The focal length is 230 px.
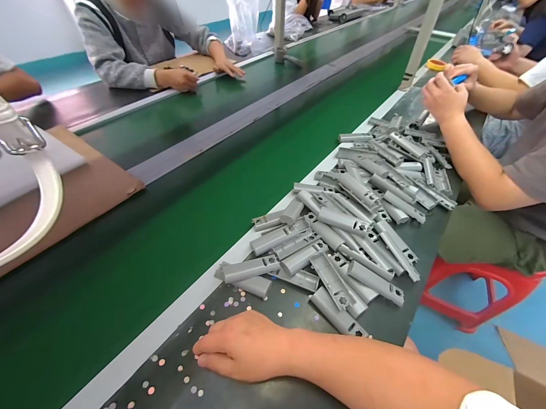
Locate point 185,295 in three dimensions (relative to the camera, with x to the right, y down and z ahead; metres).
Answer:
(-0.154, 0.160, 0.405)

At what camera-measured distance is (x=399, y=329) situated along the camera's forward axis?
39.3 centimetres

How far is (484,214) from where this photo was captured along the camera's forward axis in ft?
2.361

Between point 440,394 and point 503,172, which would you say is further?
point 503,172

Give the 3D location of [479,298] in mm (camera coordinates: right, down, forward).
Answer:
(1105, 503, 1231)

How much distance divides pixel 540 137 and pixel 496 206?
0.332 metres

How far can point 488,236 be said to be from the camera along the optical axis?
2.389 ft

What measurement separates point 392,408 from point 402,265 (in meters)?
0.232

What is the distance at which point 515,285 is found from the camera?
33.42 inches

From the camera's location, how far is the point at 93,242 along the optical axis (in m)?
0.516

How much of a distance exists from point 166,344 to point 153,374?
0.039 meters

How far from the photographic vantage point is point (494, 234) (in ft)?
2.372

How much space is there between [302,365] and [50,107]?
4.284 feet

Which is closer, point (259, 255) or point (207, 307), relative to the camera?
point (207, 307)

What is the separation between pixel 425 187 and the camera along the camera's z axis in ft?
1.999

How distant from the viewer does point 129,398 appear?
0.316m

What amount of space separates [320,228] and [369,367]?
0.260 meters

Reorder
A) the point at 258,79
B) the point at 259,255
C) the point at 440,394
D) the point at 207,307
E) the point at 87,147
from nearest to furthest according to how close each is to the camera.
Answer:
the point at 440,394 < the point at 207,307 < the point at 259,255 < the point at 87,147 < the point at 258,79

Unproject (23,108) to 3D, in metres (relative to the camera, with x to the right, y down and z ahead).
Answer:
(-0.885, -0.340, 0.817)

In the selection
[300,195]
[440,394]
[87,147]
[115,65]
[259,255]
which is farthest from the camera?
[115,65]

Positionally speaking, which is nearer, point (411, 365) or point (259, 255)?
point (411, 365)

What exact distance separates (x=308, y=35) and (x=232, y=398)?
2161 mm

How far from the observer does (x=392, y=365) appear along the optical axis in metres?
0.293
